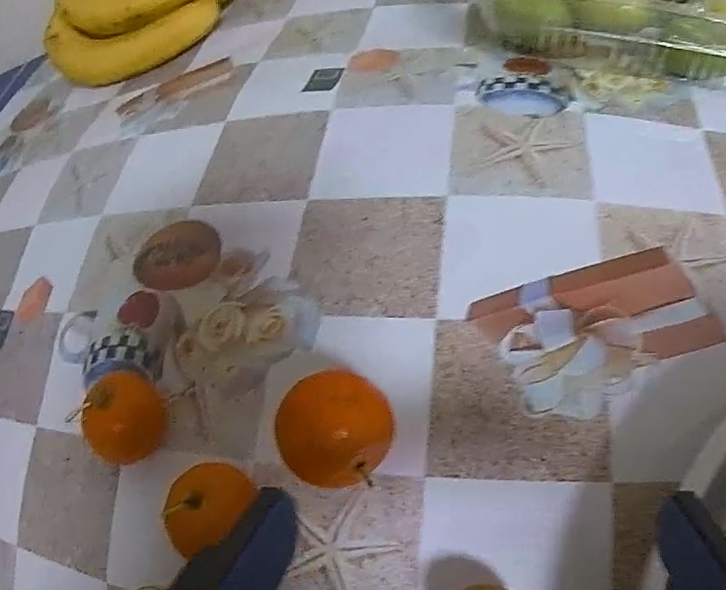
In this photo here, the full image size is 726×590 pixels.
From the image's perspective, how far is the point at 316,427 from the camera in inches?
6.09

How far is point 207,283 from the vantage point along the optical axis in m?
0.236

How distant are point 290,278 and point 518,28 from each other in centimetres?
18.6

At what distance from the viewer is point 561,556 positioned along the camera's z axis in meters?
0.149

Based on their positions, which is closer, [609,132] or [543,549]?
[543,549]

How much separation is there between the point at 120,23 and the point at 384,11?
200 mm

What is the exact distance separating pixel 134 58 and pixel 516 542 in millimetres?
398

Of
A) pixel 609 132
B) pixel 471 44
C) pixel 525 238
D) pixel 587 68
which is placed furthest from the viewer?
pixel 471 44

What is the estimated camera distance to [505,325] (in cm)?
19.3

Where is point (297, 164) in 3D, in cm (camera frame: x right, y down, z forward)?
(-3.5, -6.6, 25.9)

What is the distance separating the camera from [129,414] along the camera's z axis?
0.600 feet

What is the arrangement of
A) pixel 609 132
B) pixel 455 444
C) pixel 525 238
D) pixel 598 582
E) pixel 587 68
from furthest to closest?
pixel 587 68
pixel 609 132
pixel 525 238
pixel 455 444
pixel 598 582

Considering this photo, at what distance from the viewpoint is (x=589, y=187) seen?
0.711 feet

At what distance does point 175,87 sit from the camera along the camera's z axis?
0.331m

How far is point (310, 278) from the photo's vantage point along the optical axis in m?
0.224

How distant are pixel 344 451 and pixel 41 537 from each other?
0.169m

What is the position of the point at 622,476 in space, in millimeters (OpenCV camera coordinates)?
(89, 63, 156)

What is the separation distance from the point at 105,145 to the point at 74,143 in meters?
0.042

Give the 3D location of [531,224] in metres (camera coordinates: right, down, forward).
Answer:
(0.071, -0.031, 0.213)

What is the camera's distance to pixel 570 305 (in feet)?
0.627

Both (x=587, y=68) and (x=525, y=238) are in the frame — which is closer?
(x=525, y=238)

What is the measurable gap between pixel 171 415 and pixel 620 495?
0.588 ft

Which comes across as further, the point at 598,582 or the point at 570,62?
the point at 570,62
